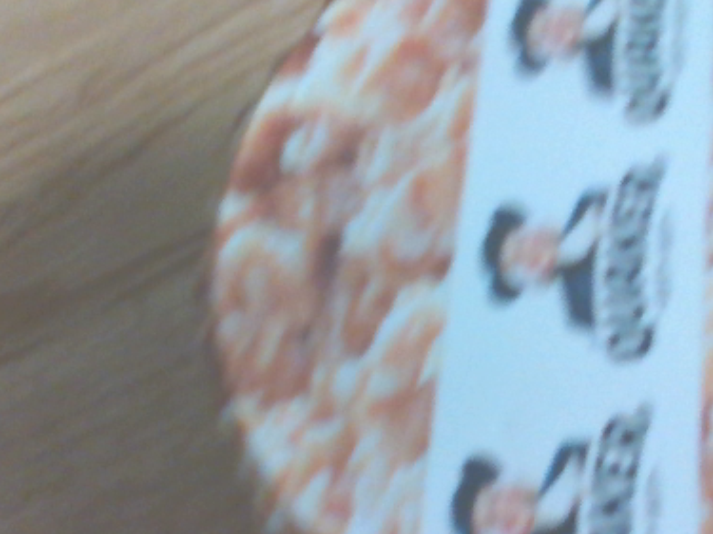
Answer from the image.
From the camera's point of view, which is nearer: pixel (19, 502) or pixel (231, 0)? pixel (19, 502)
What depth would a depth sensor at the camera report for pixel (118, 114) (meters)? about 0.254 m
For this image, determine the depth of pixel (225, 50). I need it in meters. about 0.261 m
What is the distance between pixel (19, 502) and pixel (225, 50), measured point to point (meters)? about 0.110 m
Pixel (19, 308) and pixel (231, 0): distance (meters)? about 0.087 m
How far into the scene is pixel (25, 75), counting from the camera (meters)? about 0.259 m
